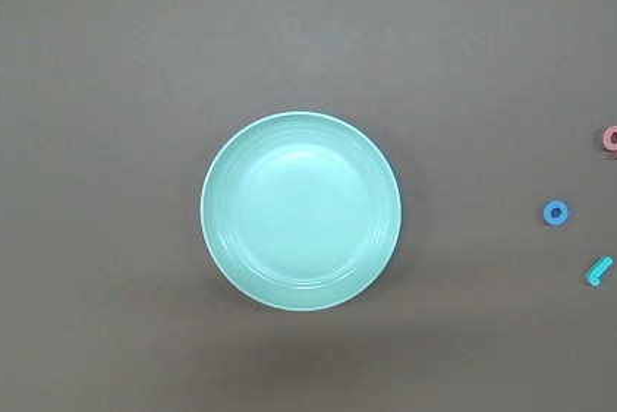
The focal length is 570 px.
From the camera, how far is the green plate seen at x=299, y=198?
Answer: approximately 577 mm
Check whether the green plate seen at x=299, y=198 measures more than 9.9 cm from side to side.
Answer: yes
